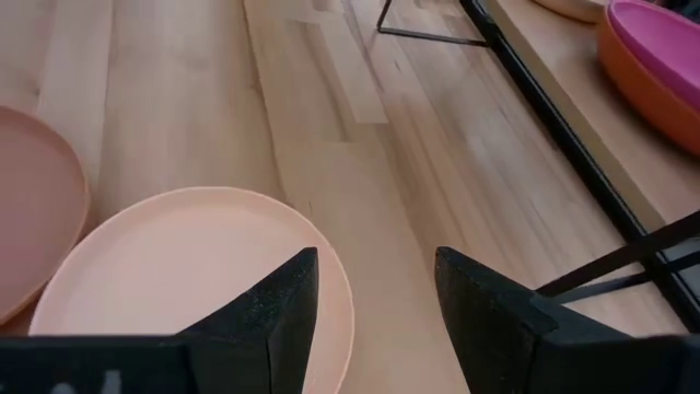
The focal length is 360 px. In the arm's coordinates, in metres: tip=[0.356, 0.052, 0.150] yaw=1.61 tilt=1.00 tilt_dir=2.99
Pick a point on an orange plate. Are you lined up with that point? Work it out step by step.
Orange plate: at (645, 93)
Where the gripper would land, going straight down: (297, 361)
Gap right in the image ≈ 0.195 m
Gap up in the image ≈ 0.145 m
Image right, in the arm's axes = (cos(yaw), sin(yaw)) = (cos(1.61), sin(1.61)) = (-0.039, 0.999)
Image up, in the arm's axes = (-sin(yaw), cos(yaw)) = (-0.999, -0.039)
Move = gap right × image right + gap up × image up = 0.195 × (-0.039, 0.999) + 0.145 × (-0.999, -0.039) = (-0.152, 0.189) m
Goal = tip + move = (0.356, 0.052) + (-0.152, 0.189) = (0.204, 0.241) m
Length of the move = √((-0.152)² + 0.189²) = 0.243 m
Lined up (within 0.02 m)? 0.243 ≥ 0.02, so no
